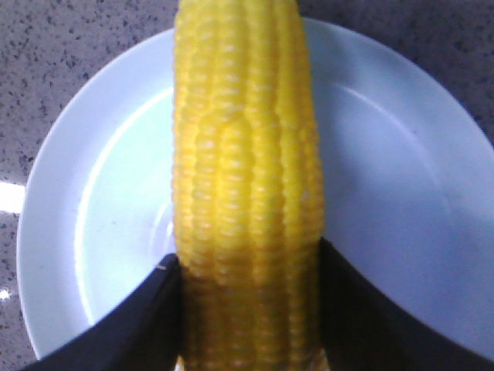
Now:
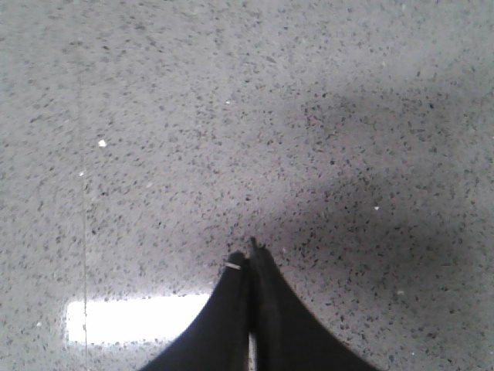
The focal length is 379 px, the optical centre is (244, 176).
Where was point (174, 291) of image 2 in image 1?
out of view
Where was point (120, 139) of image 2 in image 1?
out of view
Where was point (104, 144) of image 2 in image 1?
out of view
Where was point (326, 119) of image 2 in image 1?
out of view
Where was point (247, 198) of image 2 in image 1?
out of view
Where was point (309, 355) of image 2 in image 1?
on the gripper
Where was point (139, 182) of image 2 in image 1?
out of view
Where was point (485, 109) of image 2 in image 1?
out of view
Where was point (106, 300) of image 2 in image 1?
out of view
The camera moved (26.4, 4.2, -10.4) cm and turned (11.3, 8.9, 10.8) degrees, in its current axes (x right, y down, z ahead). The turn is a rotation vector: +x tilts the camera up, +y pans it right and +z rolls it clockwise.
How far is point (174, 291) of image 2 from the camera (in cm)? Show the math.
Match in image 1: out of view, so can't triangulate
Depth: about 22.7 cm
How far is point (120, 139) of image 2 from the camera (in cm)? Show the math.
Match in image 1: out of view, so can't triangulate
Depth: about 24.0 cm
